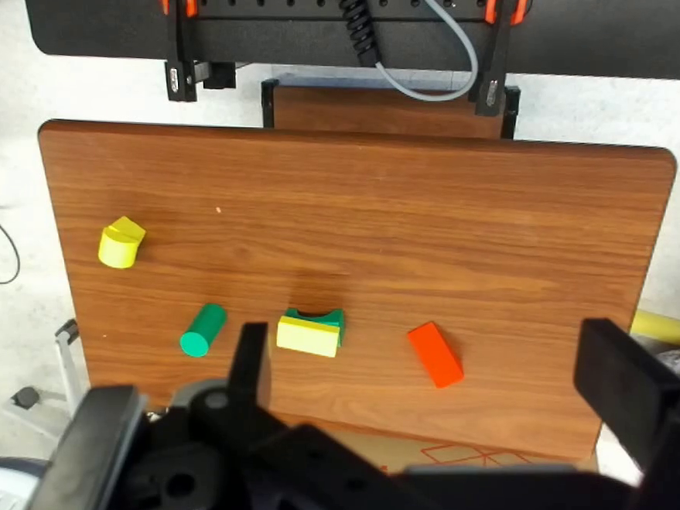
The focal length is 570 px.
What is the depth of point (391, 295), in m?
0.570
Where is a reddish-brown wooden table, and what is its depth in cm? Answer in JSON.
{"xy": [454, 224], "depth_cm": 52.5}
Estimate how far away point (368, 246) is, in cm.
55.4
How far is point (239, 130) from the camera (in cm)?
54.0
